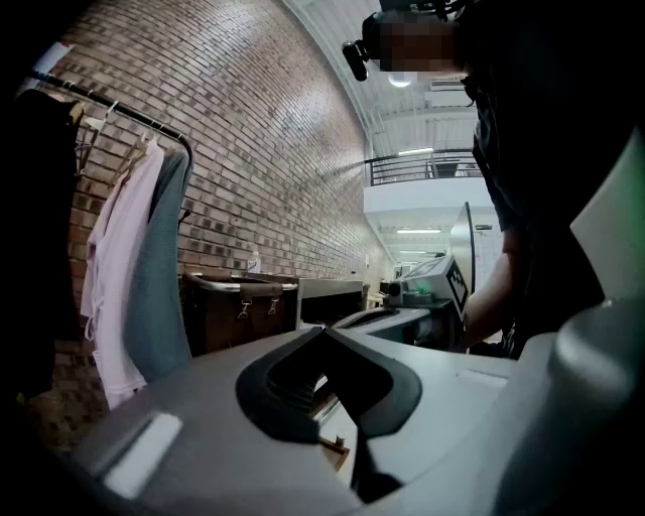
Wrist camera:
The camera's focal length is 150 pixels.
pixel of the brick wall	x=253, y=152
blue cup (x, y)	not in view
